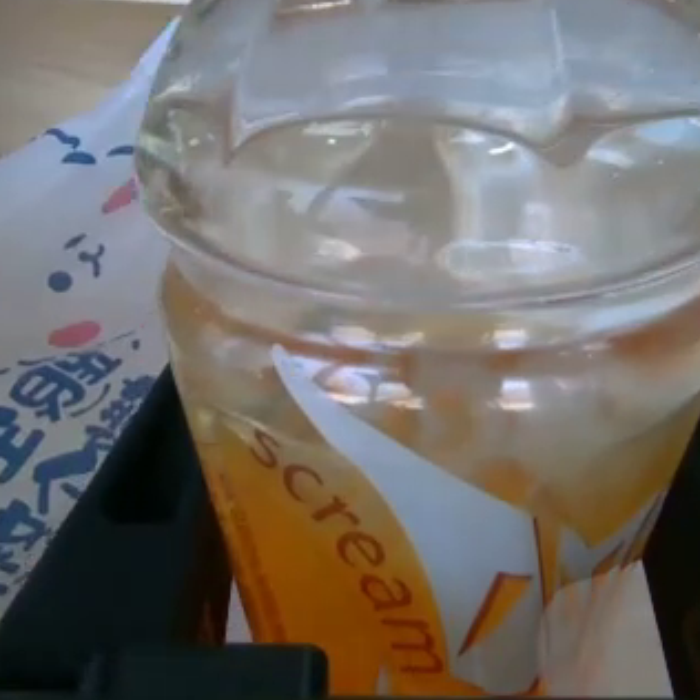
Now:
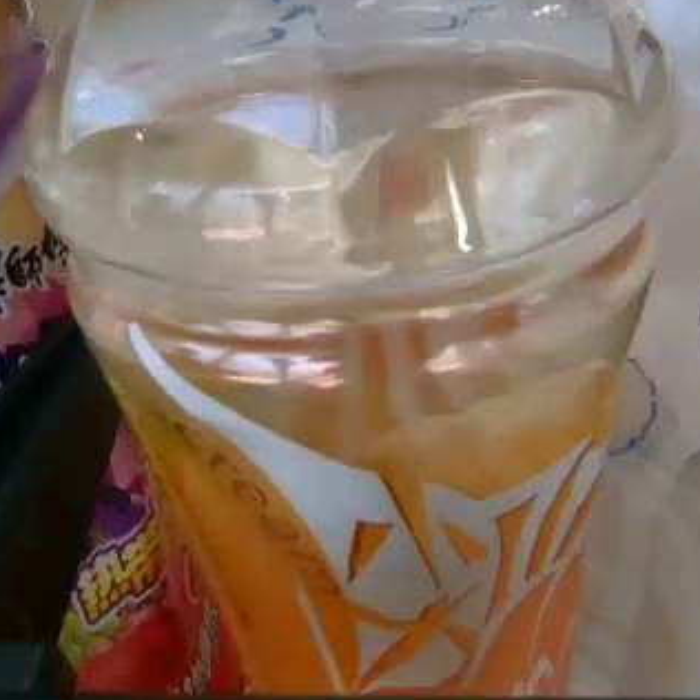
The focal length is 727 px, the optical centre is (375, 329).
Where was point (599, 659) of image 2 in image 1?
out of view
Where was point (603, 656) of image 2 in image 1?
out of view
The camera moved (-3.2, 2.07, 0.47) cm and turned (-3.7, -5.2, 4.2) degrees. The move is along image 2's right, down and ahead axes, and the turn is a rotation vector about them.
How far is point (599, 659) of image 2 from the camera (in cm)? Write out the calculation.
Match in image 1: out of view, so can't triangulate
Depth by eye ≈ 17.2 cm
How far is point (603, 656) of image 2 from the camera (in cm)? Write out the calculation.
Match in image 1: out of view, so can't triangulate
Depth by eye ≈ 17.2 cm
